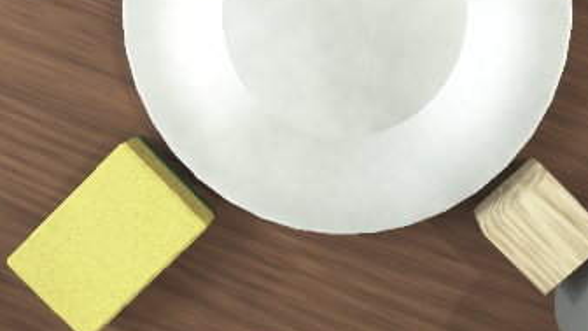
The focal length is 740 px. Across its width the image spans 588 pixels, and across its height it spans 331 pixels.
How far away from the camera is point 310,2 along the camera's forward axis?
15.27 inches

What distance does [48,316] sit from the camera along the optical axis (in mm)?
448

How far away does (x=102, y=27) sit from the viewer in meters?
0.408

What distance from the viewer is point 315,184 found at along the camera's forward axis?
1.307 feet

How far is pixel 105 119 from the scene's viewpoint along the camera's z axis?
0.419m

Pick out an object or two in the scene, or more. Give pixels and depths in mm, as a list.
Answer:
- cube [539, 226]: 359 mm
- plate [347, 11]: 387 mm
- sponge [112, 237]: 401 mm

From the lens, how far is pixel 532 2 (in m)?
0.363

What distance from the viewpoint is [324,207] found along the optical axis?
0.396 meters

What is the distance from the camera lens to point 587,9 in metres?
0.376
